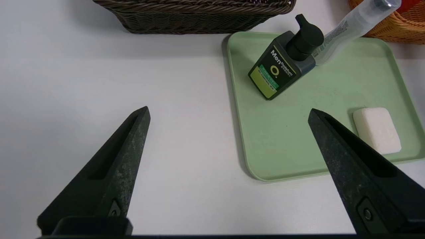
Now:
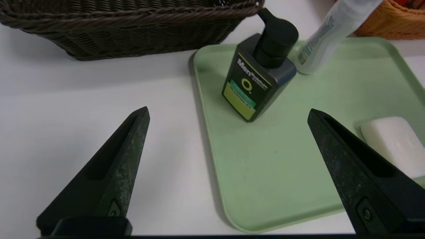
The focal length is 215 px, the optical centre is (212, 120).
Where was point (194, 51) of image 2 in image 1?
[227, 35]
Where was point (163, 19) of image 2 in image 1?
[217, 10]
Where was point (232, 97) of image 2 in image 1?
[259, 78]
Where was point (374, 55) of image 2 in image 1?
[373, 55]
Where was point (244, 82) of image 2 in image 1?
[273, 68]
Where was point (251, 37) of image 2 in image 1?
[284, 33]
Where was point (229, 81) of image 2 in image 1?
[259, 65]
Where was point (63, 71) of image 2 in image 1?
[118, 41]
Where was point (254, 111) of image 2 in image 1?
[275, 91]
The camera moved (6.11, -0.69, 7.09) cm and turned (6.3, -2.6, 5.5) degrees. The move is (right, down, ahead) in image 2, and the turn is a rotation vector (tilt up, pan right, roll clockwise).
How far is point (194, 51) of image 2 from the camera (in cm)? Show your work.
Match in image 1: (227, 35)
Lens distortion: small
Corrected for the turn = (227, 35) rotated by (-6.3, 2.6, -5.5) degrees = (229, 60)
Parallax in x = 229 - 194 = 35 px
Pixels from centre = 229 - 212 = 17 px
Depth = (focal length * move right - pixels from centre * move ahead) / parallax = (215 * 6.11 - 17 * 7.09) / 35 = (1313.65 - 120.53) / 35 = 1193.12 / 35 = 34.1 cm
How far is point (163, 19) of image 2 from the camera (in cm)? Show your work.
Match in image 1: (217, 10)
Lens distortion: small
Corrected for the turn = (217, 10) rotated by (-6.3, 2.6, -5.5) degrees = (217, 38)
Parallax in x = 217 - 163 = 54 px
Pixels from centre = 217 - 212 = 5 px
Depth = (focal length * move right - pixels from centre * move ahead) / parallax = (215 * 6.11 - 5 * 7.09) / 54 = (1313.65 - 35.45) / 54 = 1278.2 / 54 = 23.7 cm
